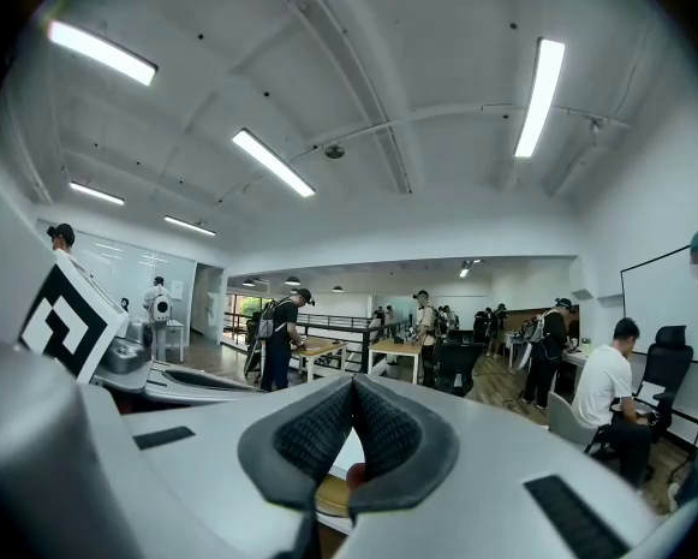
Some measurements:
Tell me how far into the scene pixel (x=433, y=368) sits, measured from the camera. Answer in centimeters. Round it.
209 centimeters.
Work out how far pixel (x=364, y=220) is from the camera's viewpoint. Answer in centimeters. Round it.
326 centimeters.
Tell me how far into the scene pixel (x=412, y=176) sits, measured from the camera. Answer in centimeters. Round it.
259 centimeters.
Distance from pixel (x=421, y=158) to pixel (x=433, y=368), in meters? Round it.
2.94 meters.
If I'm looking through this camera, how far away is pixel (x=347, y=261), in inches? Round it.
129 inches.
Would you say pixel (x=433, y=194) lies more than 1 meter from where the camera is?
Yes.
